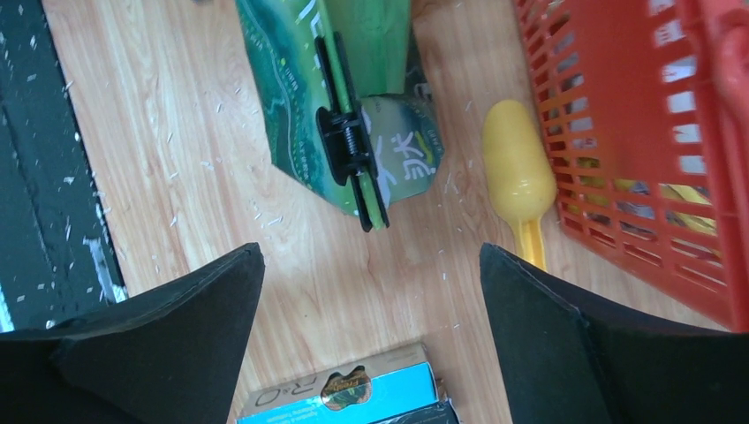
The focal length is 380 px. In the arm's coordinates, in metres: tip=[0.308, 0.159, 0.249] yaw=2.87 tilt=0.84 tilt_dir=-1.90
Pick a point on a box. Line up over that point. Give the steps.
Box: pixel (381, 388)
Going straight down, the gripper lands at: (354, 219)
Gap right in the image ~ 0.022 m
Gap up in the image ~ -0.152 m
Image right, in the arm's axes = (cos(yaw), sin(yaw)) = (cos(2.87), sin(2.87)) = (-0.963, 0.268)
Image up, in the arm's axes = (-sin(yaw), cos(yaw)) = (-0.268, -0.963)
Move = gap right * image right + gap up * image up = 0.022 * (-0.963, 0.268) + (-0.152) * (-0.268, -0.963) = (0.020, 0.152) m
New position = tip + move = (0.308, 0.159) + (0.020, 0.152) = (0.328, 0.311) m
Length of the move = sqrt(0.020**2 + 0.152**2) = 0.153 m
Lined up to begin with (within 0.02 m)? 0.153 >= 0.02, so no
